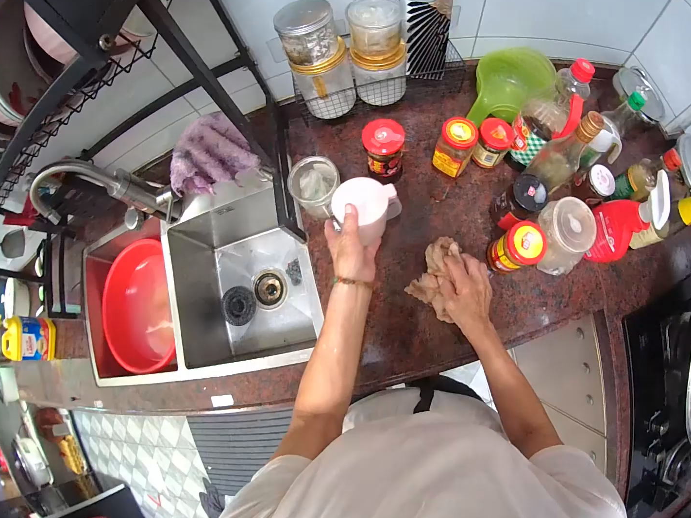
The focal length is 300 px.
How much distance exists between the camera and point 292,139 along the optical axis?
2.019ft

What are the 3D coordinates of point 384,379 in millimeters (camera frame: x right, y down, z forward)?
(66, 212, 495)

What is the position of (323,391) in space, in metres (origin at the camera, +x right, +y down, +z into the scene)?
(-0.032, 0.175, 0.371)

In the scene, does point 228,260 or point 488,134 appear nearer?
point 488,134

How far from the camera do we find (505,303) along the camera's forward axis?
482 mm

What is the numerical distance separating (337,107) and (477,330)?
0.444 metres

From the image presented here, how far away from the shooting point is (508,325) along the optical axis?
1.563ft

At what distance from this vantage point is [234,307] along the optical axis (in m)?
0.781

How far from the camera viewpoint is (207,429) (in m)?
1.325

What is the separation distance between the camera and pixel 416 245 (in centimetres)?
53.2

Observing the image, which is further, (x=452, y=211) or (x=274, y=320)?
(x=274, y=320)

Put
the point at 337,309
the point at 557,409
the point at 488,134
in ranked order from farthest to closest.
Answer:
the point at 557,409 > the point at 488,134 > the point at 337,309

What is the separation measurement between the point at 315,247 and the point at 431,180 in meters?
0.255

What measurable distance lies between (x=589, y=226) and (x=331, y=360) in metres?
0.432

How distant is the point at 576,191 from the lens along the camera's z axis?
48.0 cm

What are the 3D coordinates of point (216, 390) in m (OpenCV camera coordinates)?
(-0.273, 0.268, 0.535)

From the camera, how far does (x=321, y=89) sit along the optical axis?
1.447 feet

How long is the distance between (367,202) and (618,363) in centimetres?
62.3

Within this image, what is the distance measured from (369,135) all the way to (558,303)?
46.3 centimetres

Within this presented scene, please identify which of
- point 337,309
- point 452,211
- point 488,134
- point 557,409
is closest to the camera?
point 337,309

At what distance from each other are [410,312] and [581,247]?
12.10 inches

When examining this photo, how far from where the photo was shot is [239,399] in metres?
0.527
